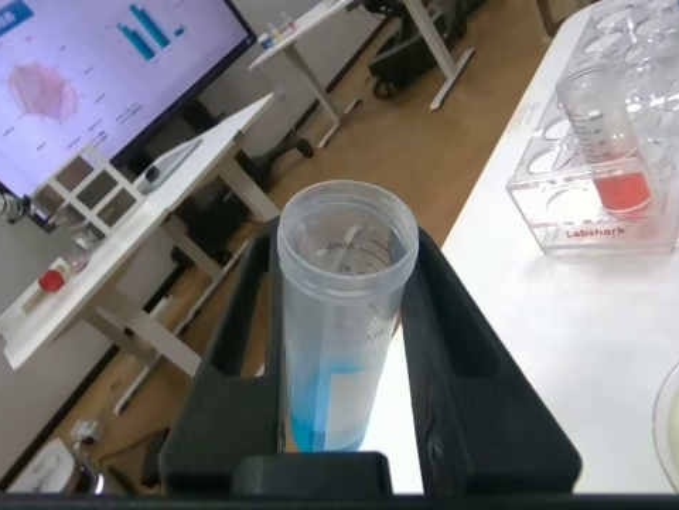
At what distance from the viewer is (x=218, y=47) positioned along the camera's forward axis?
115.21 inches

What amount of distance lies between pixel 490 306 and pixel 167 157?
6.706 ft

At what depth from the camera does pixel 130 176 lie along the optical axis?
2.700 metres

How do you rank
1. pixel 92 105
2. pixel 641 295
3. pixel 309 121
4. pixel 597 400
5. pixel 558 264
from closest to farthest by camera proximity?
pixel 597 400 < pixel 641 295 < pixel 558 264 < pixel 92 105 < pixel 309 121

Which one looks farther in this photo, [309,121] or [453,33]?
[309,121]

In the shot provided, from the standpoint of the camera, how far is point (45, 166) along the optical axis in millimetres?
2272

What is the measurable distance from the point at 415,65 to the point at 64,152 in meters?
2.108

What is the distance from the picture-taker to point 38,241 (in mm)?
2511

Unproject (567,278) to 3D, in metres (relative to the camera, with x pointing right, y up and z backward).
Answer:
(0.156, -0.016, -0.328)

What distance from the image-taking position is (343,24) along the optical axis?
418.3 centimetres

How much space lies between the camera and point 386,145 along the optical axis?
99.91 inches

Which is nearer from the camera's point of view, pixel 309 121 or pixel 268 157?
pixel 268 157

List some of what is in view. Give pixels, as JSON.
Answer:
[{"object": "tube", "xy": [344, 340]}]

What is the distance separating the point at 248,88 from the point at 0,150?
1842 millimetres

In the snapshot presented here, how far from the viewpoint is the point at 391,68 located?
2.872m

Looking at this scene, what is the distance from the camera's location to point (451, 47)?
2.980m

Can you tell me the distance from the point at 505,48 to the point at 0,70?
2610 mm

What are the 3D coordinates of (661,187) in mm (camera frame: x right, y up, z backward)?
(223, 47, -336)
